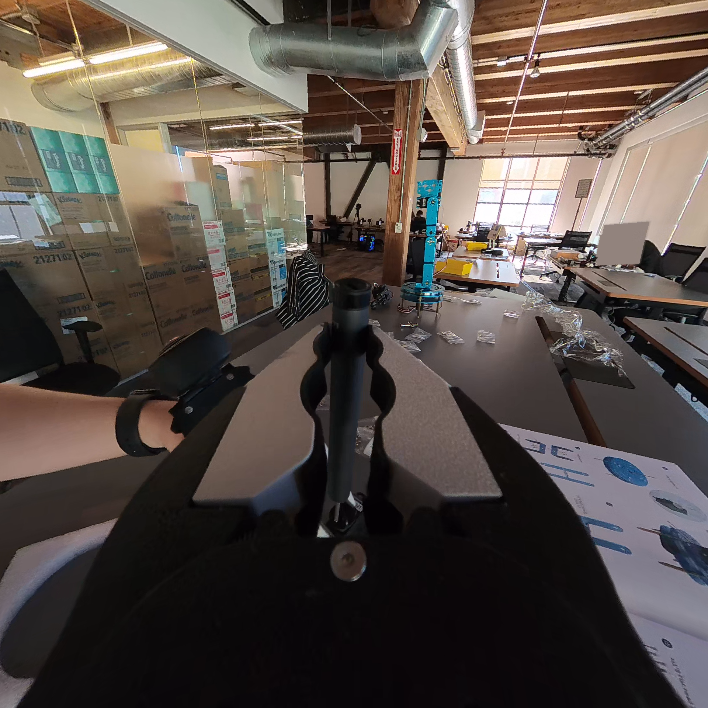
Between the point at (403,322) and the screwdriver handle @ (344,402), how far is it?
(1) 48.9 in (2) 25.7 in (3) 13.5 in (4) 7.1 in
(2)
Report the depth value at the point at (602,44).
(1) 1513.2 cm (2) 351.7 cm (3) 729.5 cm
(2)
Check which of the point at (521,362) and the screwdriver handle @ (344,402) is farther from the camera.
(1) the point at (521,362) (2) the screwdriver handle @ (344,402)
(1)
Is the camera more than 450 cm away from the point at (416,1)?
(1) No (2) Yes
(1)
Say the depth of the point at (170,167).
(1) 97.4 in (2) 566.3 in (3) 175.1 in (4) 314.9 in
(1)
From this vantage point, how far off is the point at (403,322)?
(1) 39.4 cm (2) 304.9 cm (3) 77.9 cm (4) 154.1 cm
(3)
